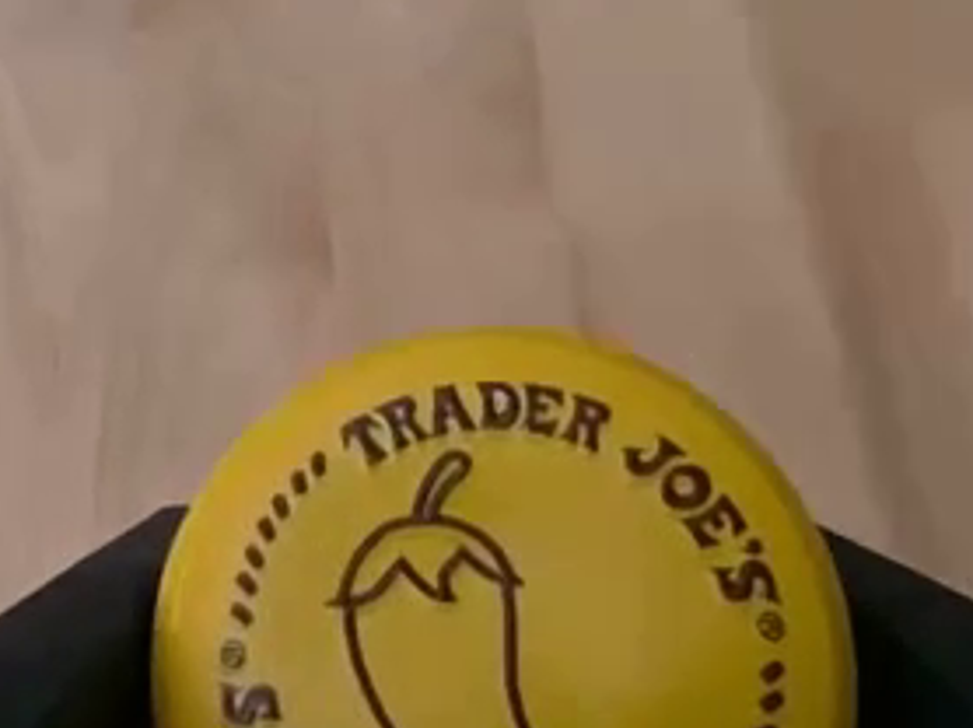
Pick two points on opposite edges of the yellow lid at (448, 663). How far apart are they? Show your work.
Real size ~ 4.6 cm
Edge pixels: (155, 663), (848, 663)
Size in pixels = 848 - 155 = 693 px
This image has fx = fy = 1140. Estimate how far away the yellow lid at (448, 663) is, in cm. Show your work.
Depth = focal length * real size / size in pixels = 1140 * 4.6 / 693 = 7.6 cm
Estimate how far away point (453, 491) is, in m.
0.078
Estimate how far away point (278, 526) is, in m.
0.079
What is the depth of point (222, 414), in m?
0.218
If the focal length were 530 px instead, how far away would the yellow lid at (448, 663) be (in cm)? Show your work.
Depth = focal length * real size / size in pixels = 530 * 4.6 / 693 = 3.5 cm
